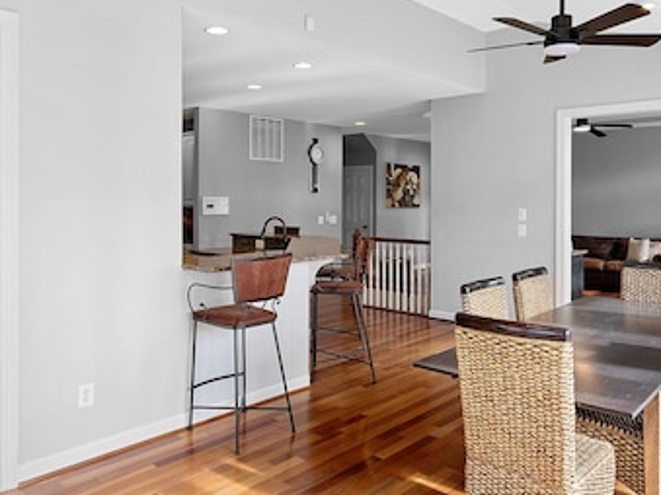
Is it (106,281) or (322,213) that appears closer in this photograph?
(106,281)

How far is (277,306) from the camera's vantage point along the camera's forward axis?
4253mm

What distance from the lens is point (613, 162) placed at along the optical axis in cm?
1008

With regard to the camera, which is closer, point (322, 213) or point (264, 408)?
point (264, 408)

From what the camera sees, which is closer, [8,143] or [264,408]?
[8,143]

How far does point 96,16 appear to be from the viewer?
3.09 m

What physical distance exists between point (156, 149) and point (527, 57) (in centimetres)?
413

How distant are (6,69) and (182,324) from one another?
1.68 meters

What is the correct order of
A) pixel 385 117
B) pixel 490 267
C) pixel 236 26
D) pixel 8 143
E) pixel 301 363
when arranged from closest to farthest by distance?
1. pixel 8 143
2. pixel 236 26
3. pixel 301 363
4. pixel 490 267
5. pixel 385 117

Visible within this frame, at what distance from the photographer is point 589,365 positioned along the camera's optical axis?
2564 mm

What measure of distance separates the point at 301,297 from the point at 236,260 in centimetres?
103

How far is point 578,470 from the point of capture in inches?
85.8

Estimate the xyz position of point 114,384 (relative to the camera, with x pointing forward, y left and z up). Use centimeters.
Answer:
(336, 115, -72)

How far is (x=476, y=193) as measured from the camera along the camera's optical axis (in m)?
6.47

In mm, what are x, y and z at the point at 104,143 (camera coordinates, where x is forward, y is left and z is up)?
(3184, 1187, 552)

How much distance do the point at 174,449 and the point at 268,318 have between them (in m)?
0.85

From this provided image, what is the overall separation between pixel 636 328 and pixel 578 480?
138 cm

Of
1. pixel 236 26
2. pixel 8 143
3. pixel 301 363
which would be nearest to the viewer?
pixel 8 143

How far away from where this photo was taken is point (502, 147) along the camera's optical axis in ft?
20.5

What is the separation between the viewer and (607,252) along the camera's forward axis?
952 centimetres

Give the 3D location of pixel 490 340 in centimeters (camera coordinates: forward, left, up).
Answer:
(212, -54, -30)

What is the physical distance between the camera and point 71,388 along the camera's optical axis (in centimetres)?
318

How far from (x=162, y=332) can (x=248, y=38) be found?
2.00 meters
